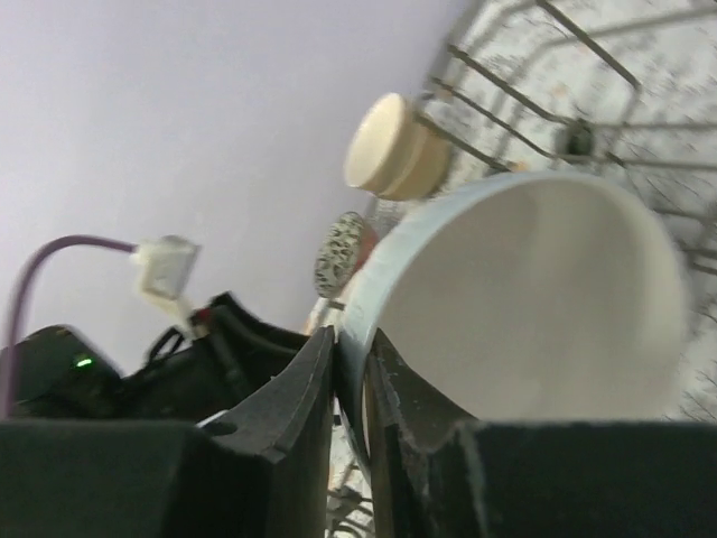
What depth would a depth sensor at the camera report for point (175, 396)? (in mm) 343 mm
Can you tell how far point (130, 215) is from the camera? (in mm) 686 mm
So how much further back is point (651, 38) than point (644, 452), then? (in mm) 355 mm
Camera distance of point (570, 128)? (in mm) 406 mm
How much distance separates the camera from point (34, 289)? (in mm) 694 mm
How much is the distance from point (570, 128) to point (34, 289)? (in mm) 727 mm
